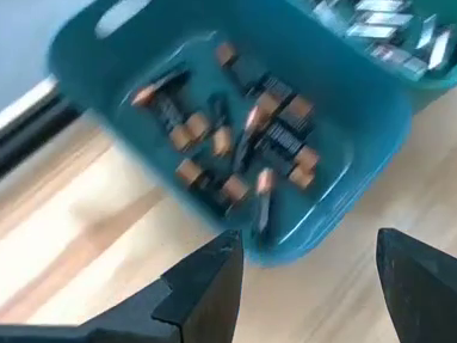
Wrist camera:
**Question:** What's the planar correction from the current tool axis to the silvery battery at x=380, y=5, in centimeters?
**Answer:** 7.7 centimeters to the right, then 8.5 centimeters up

